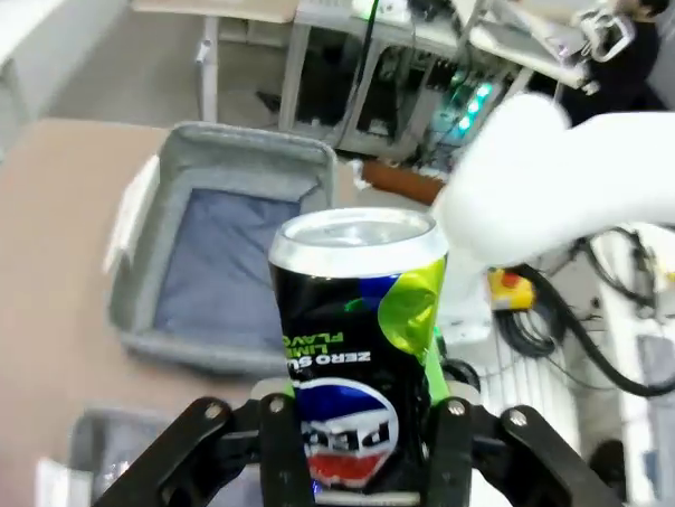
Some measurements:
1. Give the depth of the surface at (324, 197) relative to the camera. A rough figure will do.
approximately 55 cm
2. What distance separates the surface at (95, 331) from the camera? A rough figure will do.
approximately 42 cm
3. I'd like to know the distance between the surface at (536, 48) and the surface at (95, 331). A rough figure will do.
approximately 184 cm
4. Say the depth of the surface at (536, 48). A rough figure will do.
approximately 146 cm
